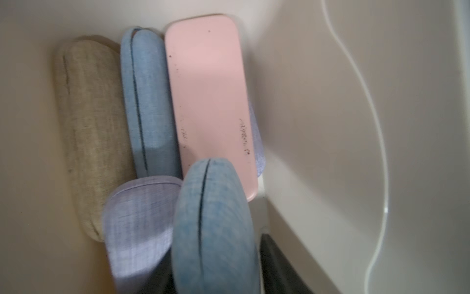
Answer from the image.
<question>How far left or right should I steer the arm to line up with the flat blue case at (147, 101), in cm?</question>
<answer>Left by 7 cm.</answer>
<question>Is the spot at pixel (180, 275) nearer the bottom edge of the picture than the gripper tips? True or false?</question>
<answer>True.</answer>
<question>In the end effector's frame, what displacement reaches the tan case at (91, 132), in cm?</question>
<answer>Left by 10 cm; up by 4 cm; forward by 5 cm.</answer>
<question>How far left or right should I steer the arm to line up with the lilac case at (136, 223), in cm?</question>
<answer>Left by 6 cm.</answer>
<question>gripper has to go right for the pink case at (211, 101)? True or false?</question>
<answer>False.</answer>
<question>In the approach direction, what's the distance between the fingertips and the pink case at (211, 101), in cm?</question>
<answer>Around 9 cm.</answer>
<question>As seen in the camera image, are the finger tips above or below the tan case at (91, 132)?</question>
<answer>Below.</answer>
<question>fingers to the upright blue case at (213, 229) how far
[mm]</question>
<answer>Around 38 mm.</answer>
